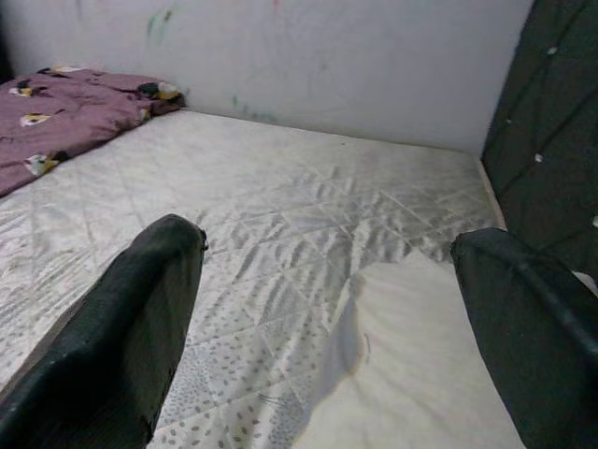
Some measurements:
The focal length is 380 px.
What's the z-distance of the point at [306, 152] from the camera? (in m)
About 1.143 meters.
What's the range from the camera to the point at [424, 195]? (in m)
Roughly 0.954 meters.
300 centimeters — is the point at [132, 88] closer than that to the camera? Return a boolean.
True
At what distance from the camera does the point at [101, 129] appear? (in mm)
About 1135 millimeters.
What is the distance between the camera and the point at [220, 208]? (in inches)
Its depth is about 33.7 inches.
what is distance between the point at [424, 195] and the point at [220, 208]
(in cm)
Approximately 50.2 centimeters.
